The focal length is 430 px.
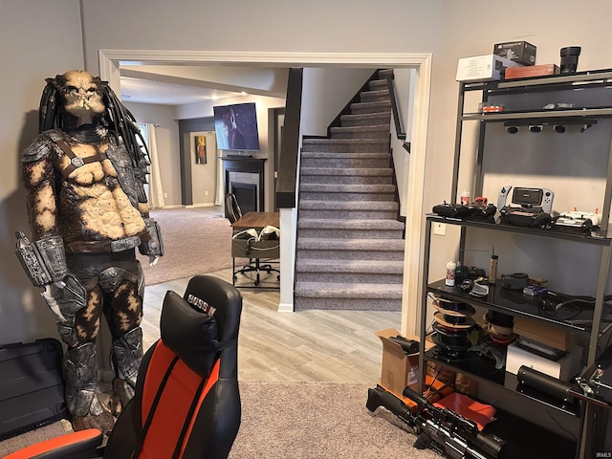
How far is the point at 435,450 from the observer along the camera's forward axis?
2.00 meters

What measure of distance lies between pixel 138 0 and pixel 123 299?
161 cm

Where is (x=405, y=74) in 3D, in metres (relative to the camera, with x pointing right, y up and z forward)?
(1.10, 1.72, 4.70)

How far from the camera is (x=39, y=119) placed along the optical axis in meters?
1.99

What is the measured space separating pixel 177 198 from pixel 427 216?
9228 millimetres

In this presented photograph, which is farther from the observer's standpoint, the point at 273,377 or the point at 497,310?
the point at 273,377

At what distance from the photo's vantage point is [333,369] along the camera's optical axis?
2793 mm

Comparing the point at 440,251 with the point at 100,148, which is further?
the point at 440,251

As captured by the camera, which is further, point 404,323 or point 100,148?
point 404,323

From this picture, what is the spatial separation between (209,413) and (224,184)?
26.2 ft

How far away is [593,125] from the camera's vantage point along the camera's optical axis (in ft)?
5.87

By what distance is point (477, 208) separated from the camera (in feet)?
6.12

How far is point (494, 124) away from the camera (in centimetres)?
212

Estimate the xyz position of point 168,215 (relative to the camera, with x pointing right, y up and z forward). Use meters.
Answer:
(-2.92, 0.30, 9.06)

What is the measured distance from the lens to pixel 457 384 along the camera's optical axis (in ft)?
7.91

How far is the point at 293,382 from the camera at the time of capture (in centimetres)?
263

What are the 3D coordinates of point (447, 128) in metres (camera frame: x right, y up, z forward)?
(0.77, 0.55, 2.31)

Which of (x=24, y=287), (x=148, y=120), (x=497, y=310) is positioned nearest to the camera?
(x=497, y=310)

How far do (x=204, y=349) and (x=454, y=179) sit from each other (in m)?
1.59

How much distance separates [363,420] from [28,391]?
1.71 metres

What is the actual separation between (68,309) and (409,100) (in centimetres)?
367

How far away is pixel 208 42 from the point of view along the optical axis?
2359 millimetres

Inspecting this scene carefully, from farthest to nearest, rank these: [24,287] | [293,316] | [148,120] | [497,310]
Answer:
1. [148,120]
2. [293,316]
3. [24,287]
4. [497,310]
